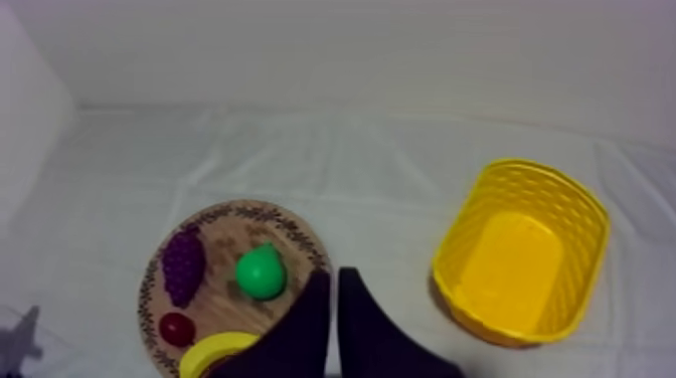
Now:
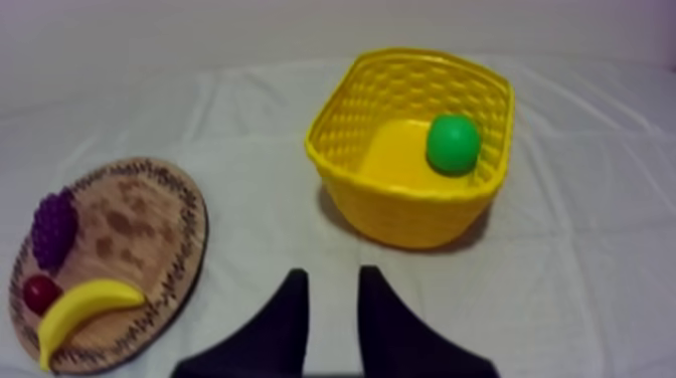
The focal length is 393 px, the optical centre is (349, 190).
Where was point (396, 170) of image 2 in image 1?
[498, 263]
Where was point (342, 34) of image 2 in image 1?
[467, 98]
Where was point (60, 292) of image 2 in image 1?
[195, 328]
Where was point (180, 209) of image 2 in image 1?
[309, 271]
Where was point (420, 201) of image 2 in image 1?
[513, 336]
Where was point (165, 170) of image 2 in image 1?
[294, 225]
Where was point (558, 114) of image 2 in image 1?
[644, 217]
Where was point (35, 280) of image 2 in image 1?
[172, 318]
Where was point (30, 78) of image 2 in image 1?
[141, 81]
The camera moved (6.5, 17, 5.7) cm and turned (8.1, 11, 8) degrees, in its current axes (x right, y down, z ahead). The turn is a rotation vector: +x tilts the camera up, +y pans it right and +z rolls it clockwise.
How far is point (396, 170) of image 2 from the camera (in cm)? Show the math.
Same point in image 1: (498, 263)
Lens distortion: too large to triangulate
Depth ≈ 45.0 cm
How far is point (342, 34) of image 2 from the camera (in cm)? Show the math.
Same point in image 1: (467, 98)
Lens distortion: too large to triangulate
Depth ≈ 58.8 cm
